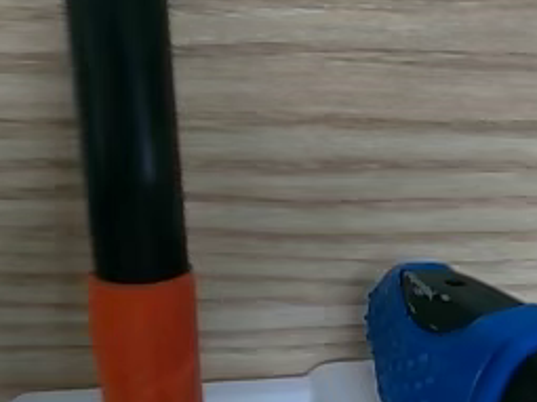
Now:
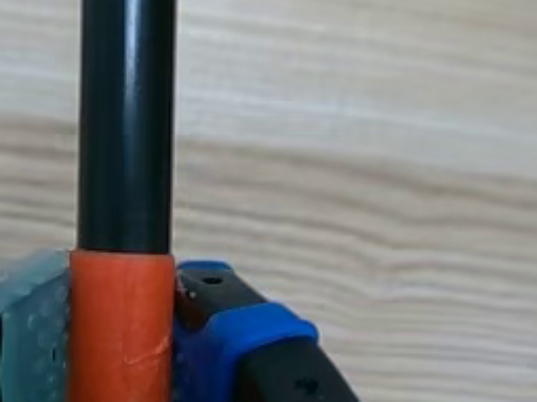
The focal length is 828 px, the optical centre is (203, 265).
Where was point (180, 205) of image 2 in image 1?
[369, 126]
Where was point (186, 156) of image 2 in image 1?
[379, 25]
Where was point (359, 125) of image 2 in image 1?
out of view
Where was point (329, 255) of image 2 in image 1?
out of view
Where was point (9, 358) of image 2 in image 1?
on the gripper
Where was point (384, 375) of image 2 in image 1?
out of view
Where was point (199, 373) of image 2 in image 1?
on the gripper
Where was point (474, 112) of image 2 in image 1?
out of view
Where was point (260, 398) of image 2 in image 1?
on the gripper
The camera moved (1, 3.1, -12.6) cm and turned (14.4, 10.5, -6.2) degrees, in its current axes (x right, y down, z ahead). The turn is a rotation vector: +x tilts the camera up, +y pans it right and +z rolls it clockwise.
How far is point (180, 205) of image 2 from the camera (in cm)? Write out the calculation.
Same point in image 1: (369, 126)
Lens distortion: small
With the camera's turn undone = (369, 126) rotated by (-14.4, -10.5, 6.2) degrees = (216, 346)
Shift in y = 346 - 205 = 141 px
Pixels from centre = 346 - 265 = 81 px
Depth = (focal length * move down - pixels from centre * move ahead) / shift = (828 * 3.1 - 81 * (-12.6)) / 141 = (2566.8 - (-1020.6)) / 141 = 3587.4 / 141 = 25.4 cm
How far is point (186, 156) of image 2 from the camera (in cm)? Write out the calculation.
Same point in image 1: (379, 25)
Lens distortion: small
With the camera's turn undone = (379, 25) rotated by (-14.4, -10.5, 6.2) degrees = (233, 254)
Shift in y = 254 - 156 = 98 px
Pixels from centre = 254 - 265 = -11 px
Depth = (focal length * move down - pixels from centre * move ahead) / shift = (828 * 3.1 - (-11) * (-12.6)) / 98 = (2566.8 - 138.6) / 98 = 2428.2 / 98 = 24.8 cm
